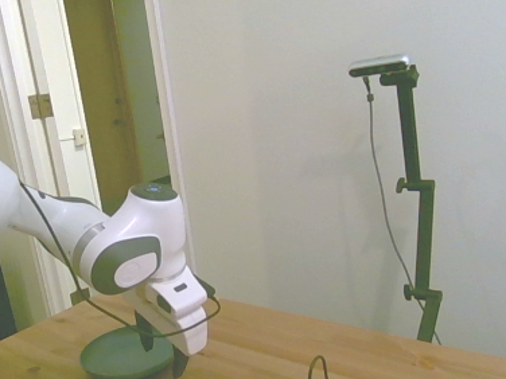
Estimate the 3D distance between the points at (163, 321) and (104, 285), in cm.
17.2
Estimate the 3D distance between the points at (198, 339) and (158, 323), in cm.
8.7
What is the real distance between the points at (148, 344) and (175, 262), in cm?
23.6
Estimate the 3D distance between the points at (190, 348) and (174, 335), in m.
0.040
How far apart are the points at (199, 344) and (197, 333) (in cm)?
2.3
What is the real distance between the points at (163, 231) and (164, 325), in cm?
18.1
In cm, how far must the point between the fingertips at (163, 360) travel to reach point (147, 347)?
4.1
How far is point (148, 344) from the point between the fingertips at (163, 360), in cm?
4.1
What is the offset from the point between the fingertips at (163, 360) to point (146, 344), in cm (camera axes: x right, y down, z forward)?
-3.3, -2.6, 1.2
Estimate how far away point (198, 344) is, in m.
0.813
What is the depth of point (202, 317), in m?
0.805
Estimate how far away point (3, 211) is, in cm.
55.1
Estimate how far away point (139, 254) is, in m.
0.710
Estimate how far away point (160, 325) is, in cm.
85.8
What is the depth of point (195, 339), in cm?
80.5
